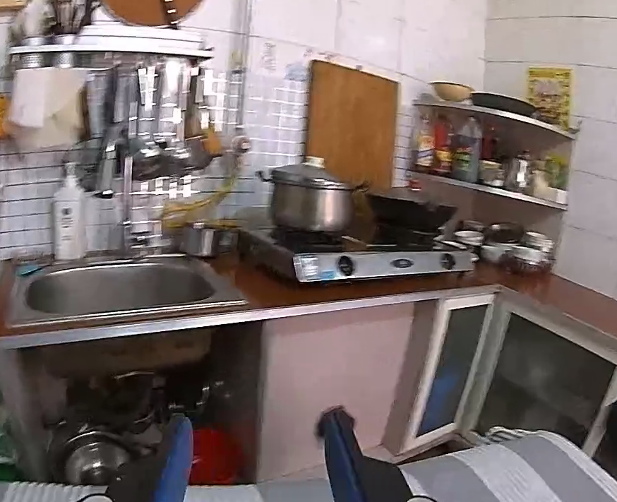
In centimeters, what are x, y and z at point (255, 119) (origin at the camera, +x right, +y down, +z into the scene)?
(-16.8, -44.9, 143.0)

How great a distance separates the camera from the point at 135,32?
1.119 m

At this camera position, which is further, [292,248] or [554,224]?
[554,224]

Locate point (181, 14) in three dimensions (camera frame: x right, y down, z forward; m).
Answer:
(-0.368, -0.766, 1.199)

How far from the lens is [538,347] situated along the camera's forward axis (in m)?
1.314

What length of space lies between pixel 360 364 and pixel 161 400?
25.35 inches

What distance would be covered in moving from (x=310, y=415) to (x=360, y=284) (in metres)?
0.395

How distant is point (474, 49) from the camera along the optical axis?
1.959 meters

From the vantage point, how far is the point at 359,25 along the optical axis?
1574mm

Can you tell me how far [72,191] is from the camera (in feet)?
3.619

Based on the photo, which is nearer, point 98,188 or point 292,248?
point 98,188

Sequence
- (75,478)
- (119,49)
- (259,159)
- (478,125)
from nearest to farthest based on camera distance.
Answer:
1. (75,478)
2. (119,49)
3. (259,159)
4. (478,125)

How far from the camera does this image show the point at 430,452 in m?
1.479

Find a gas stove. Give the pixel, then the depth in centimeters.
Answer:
(370, 258), 116.5 centimeters

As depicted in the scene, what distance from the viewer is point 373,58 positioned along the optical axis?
1.643 m

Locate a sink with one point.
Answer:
(123, 294)

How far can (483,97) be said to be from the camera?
1.677 metres

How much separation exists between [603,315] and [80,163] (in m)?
1.745

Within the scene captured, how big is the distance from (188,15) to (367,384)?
1285mm
